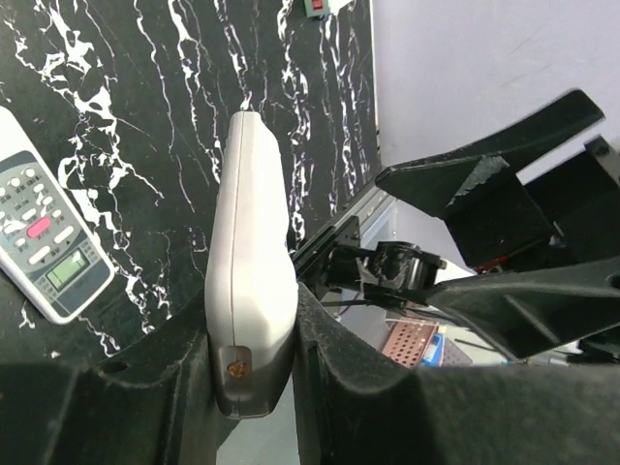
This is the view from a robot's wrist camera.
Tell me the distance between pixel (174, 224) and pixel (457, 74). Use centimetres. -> 54.2 cm
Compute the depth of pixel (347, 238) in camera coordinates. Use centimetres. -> 65.7 cm
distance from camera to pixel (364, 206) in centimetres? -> 71.9 cm
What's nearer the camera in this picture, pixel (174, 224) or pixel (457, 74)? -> Pixel (174, 224)
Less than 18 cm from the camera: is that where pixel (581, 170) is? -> No
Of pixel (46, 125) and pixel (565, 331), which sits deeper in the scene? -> Pixel (46, 125)
